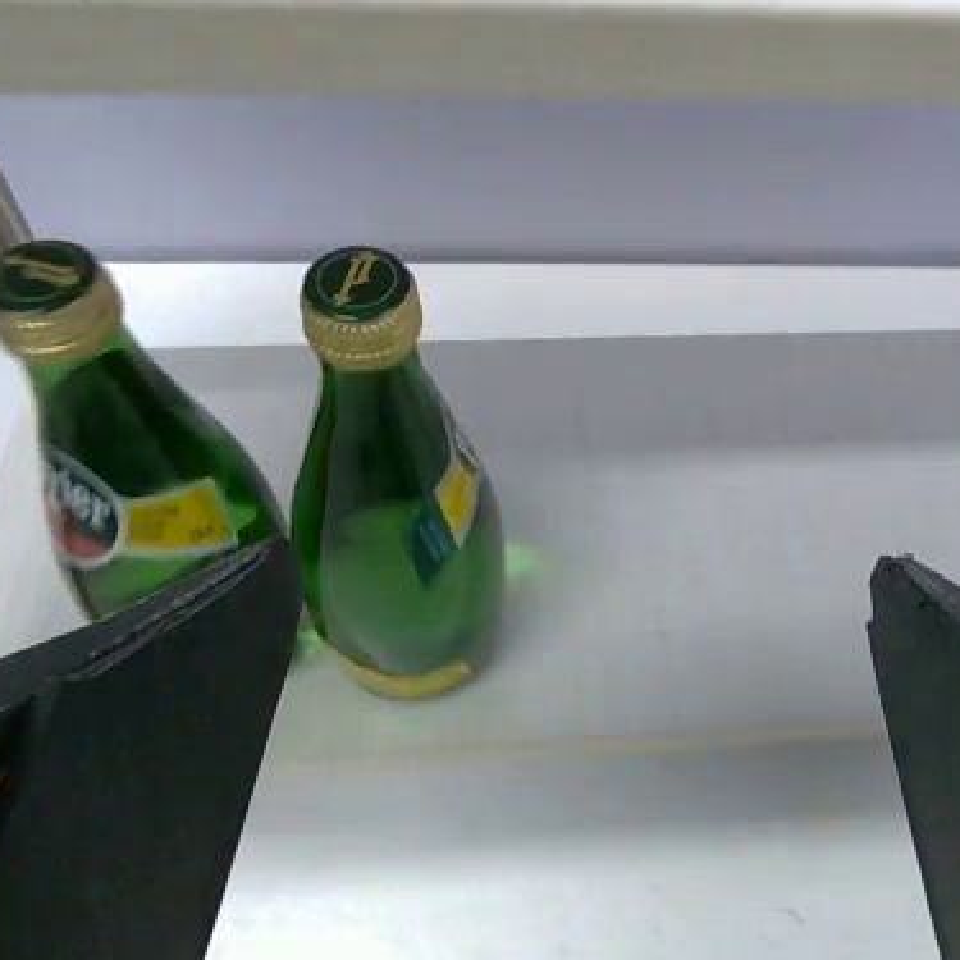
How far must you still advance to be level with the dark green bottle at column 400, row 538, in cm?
8.0 centimeters
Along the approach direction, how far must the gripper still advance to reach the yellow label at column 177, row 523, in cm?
8.0 centimeters
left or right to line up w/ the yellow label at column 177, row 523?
left
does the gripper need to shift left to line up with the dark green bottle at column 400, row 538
yes
